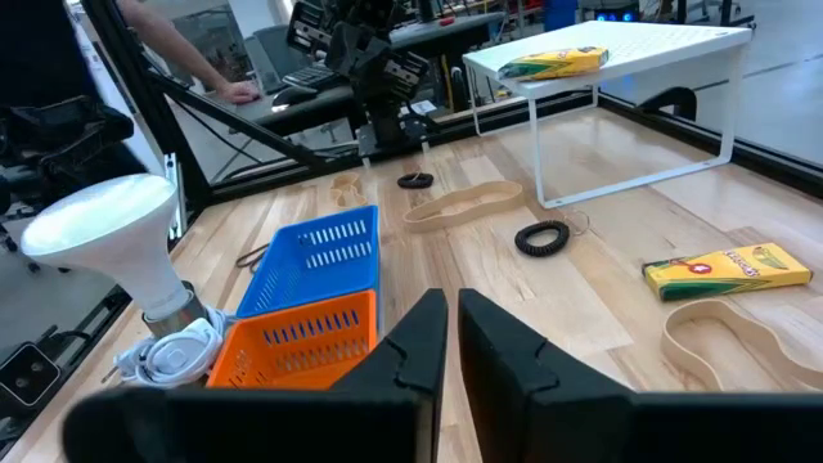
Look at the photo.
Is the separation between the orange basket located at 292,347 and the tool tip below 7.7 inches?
no
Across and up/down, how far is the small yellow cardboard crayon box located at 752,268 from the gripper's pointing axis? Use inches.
right 9 inches / down 3 inches
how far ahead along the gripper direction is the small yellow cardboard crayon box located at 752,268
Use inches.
7 inches
